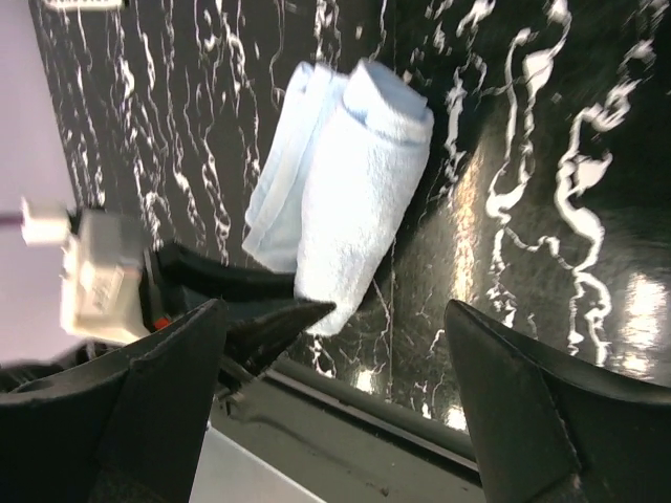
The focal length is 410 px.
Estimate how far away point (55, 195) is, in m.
0.661
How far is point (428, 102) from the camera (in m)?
0.260
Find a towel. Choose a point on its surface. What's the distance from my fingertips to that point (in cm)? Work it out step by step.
Where the fingertips would meet: pixel (334, 309), depth ≈ 14.9 cm
Towel: pixel (371, 149), depth ≈ 22.4 cm
Ahead = object depth - fingertip depth = 22.4 - 14.9 = 7.5 cm
Right of the fingertips ≈ 1.9 cm
Down from the fingertips ≈ -7.8 cm
Distance = sqrt(ahead^2 + right^2 + down^2) = sqrt(7.5^2 + 1.9^2 + (-7.8)^2) = 11.0 cm
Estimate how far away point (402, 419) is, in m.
0.351
